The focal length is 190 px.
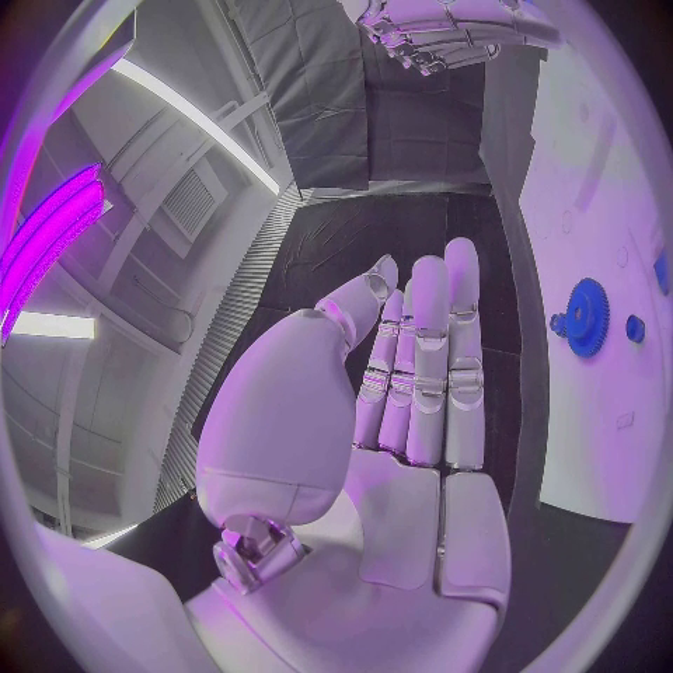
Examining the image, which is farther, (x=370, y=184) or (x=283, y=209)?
(x=283, y=209)

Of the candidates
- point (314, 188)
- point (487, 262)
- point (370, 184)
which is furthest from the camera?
point (314, 188)

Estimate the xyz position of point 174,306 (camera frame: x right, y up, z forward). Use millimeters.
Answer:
(-1405, 212, 1252)

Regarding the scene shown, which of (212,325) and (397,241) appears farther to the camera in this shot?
(212,325)

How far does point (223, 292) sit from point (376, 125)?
1464mm

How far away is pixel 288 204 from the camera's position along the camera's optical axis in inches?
59.79

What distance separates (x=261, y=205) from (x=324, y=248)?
1176 millimetres

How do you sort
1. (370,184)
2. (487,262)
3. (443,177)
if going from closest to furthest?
(487,262) → (443,177) → (370,184)

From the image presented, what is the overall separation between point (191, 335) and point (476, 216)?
2044 millimetres

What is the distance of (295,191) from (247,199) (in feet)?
1.904

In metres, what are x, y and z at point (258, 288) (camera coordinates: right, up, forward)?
(-0.542, 0.264, 1.187)

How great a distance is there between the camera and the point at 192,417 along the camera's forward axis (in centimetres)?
99.9

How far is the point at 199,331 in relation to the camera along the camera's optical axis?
4.096 ft

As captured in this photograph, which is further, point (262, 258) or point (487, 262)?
point (262, 258)

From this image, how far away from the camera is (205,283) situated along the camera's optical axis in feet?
4.473

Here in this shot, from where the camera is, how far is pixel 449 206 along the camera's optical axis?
912 millimetres

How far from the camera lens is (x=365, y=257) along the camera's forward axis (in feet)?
3.171

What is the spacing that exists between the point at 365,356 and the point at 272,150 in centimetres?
269.4

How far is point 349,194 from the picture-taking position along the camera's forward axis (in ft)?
4.058

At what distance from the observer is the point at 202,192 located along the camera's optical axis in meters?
1.339

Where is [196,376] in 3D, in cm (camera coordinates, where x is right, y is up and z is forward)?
(-101.1, -22.1, 111.5)

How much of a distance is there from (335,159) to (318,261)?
62.3 centimetres

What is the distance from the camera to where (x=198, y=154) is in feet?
3.624
